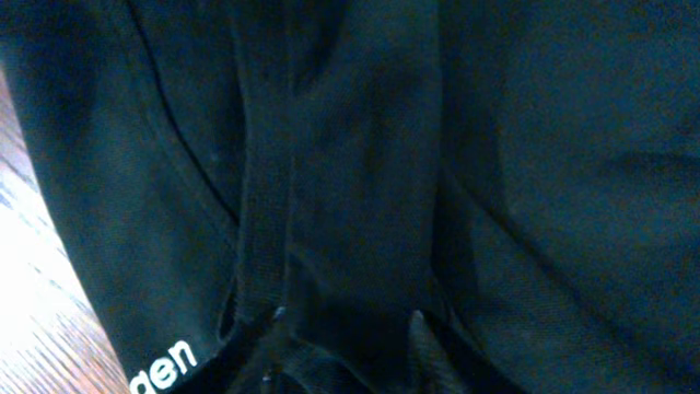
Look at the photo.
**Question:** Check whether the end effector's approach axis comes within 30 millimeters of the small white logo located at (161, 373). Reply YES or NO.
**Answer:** NO

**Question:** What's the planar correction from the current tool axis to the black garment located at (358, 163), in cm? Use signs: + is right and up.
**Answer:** (0.4, 3.1)

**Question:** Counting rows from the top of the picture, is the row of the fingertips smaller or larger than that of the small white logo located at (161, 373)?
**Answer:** smaller

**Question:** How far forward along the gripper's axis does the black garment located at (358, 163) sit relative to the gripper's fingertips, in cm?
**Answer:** 4.2

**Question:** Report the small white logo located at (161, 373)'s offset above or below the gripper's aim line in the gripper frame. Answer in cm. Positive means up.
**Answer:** -3.2

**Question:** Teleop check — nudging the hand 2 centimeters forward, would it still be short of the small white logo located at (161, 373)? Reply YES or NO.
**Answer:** NO

